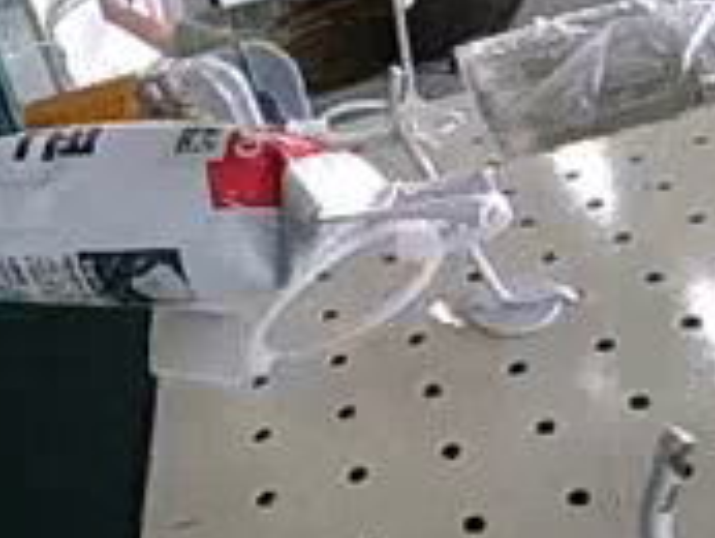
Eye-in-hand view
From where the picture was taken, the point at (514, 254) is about 35.8cm away.
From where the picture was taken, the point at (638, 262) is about 33.5cm away.
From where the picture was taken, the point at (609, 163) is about 40.1cm away.
